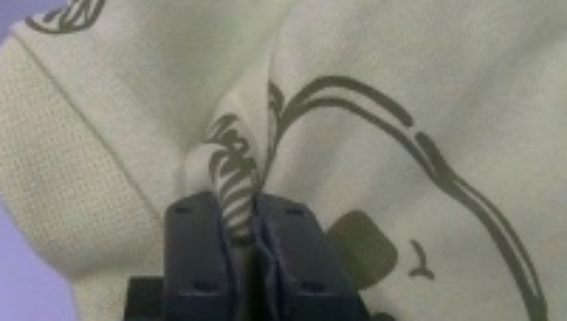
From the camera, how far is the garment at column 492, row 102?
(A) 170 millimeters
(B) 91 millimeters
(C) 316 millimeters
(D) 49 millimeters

A

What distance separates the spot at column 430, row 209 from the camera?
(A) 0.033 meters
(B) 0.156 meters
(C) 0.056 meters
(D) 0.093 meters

B

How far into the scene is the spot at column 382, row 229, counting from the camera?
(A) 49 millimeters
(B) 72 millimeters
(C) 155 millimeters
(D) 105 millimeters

C

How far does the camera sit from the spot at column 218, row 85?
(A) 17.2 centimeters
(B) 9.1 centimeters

A

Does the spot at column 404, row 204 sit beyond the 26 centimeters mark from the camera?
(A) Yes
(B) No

B

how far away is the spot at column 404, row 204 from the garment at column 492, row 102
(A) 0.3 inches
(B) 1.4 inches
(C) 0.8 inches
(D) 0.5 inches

B

